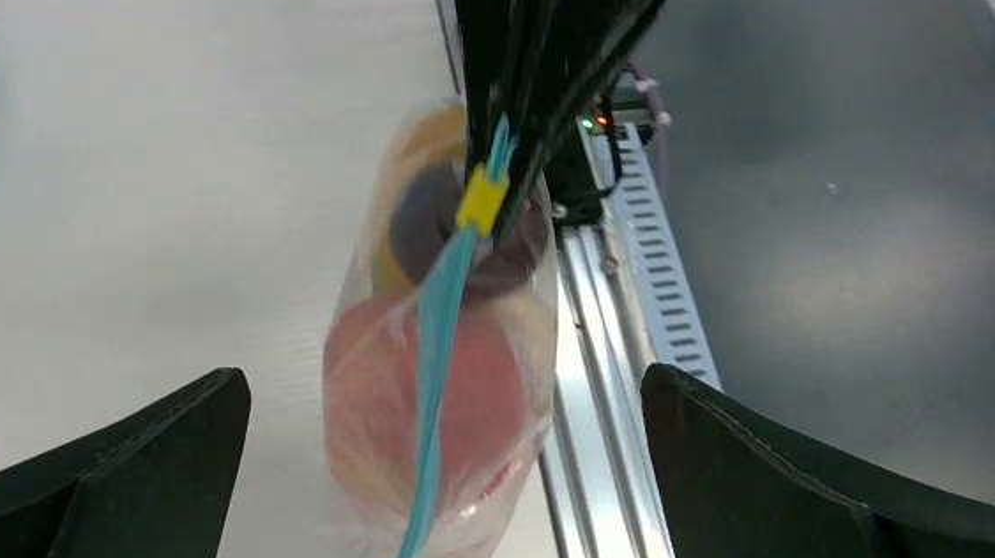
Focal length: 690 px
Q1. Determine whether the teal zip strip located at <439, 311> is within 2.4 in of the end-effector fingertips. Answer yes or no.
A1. yes

